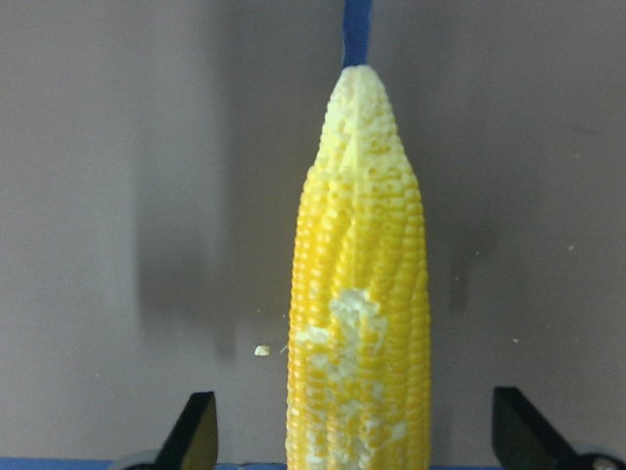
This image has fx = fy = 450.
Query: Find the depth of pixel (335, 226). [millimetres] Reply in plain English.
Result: The range from the camera to pixel (335, 226) is 137mm.
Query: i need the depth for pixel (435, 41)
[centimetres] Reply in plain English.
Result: Pixel (435, 41) has a depth from the camera of 17.0cm.
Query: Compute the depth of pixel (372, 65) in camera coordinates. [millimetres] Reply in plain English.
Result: Pixel (372, 65) appears at a camera distance of 170mm.
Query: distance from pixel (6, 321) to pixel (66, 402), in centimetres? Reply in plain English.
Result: The real-world distance between pixel (6, 321) and pixel (66, 402) is approximately 4.0cm.
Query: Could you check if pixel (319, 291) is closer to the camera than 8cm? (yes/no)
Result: No
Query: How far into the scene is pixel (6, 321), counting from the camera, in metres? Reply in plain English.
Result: In camera coordinates, pixel (6, 321) has a depth of 0.176m.
